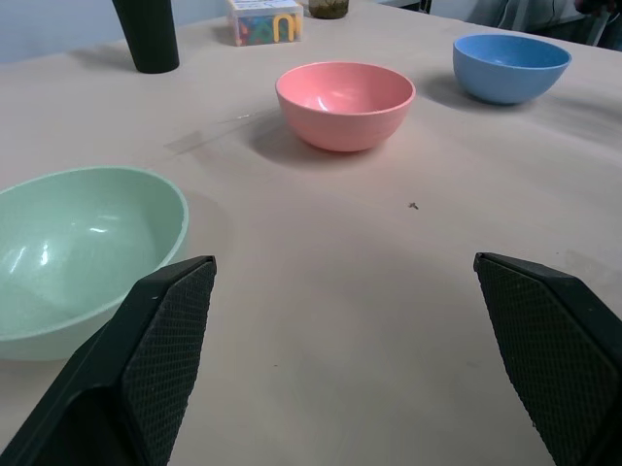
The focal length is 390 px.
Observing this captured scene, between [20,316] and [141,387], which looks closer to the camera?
[141,387]

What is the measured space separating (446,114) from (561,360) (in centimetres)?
41.6

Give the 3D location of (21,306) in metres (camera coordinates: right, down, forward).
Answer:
(-0.172, 0.042, 0.226)

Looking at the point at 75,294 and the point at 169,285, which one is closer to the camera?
the point at 169,285

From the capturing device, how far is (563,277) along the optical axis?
0.248 feet

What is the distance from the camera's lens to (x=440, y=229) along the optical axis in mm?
294

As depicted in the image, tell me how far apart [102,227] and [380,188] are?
0.219m

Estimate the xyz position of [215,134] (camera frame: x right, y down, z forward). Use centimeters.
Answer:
(-10.1, -10.7, 40.4)

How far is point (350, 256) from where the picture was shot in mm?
270

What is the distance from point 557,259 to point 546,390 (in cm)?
23.9

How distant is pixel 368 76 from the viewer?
0.398 metres

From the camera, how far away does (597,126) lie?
0.418m

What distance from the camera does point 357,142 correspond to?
341 millimetres

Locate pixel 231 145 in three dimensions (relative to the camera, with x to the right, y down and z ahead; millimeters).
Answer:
(-80, -91, 387)

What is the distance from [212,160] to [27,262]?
0.173m

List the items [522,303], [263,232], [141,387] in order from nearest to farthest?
[141,387] < [522,303] < [263,232]

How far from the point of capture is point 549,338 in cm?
7.1

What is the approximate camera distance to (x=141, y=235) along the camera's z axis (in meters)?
0.264

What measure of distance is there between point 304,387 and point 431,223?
16.4 centimetres

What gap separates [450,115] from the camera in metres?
0.434

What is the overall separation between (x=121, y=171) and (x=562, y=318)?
0.866 feet

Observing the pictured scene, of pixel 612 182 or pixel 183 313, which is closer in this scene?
pixel 183 313

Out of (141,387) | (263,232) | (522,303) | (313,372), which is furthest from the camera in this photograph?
(263,232)
